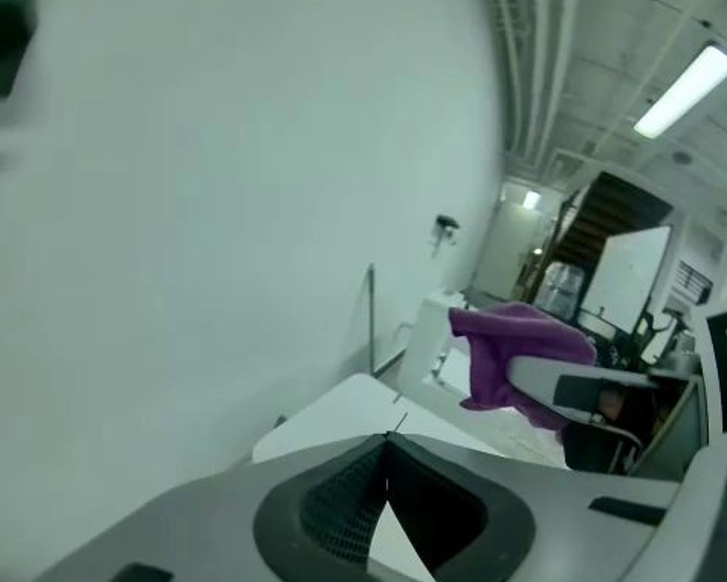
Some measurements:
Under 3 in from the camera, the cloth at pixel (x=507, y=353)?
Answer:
no
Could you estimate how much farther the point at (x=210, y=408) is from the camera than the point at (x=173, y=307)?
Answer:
4.7 in
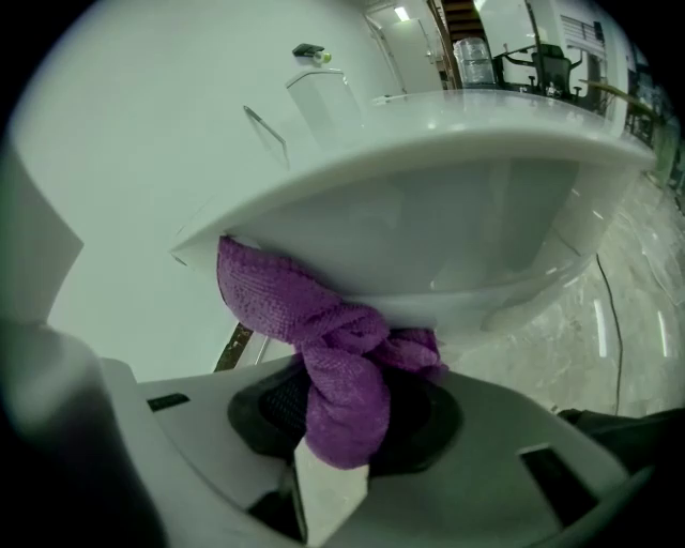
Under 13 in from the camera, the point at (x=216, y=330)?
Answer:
no
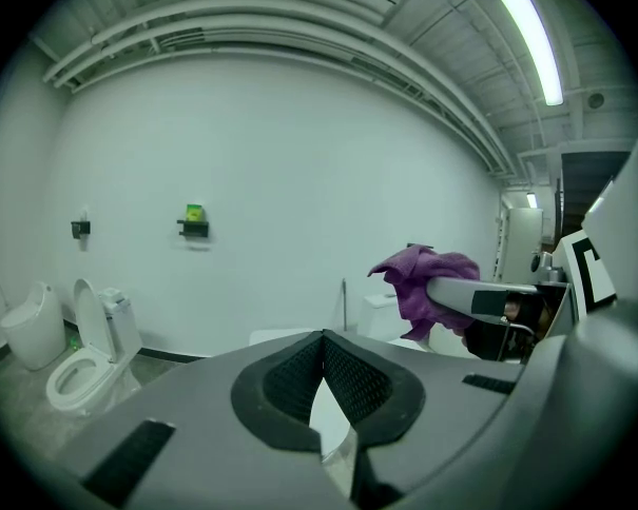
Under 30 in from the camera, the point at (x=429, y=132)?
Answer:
no
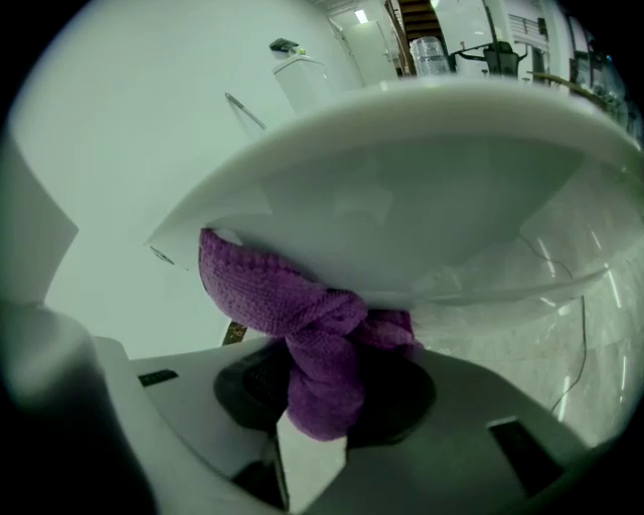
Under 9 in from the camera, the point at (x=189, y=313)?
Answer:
no
